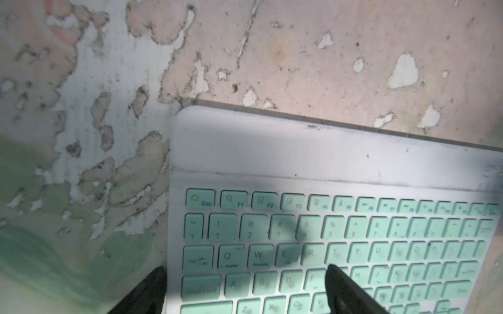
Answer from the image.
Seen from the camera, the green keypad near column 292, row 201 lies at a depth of 10.0 centimetres.
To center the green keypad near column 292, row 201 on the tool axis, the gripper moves 2.5 centimetres to the right and 2.5 centimetres up.
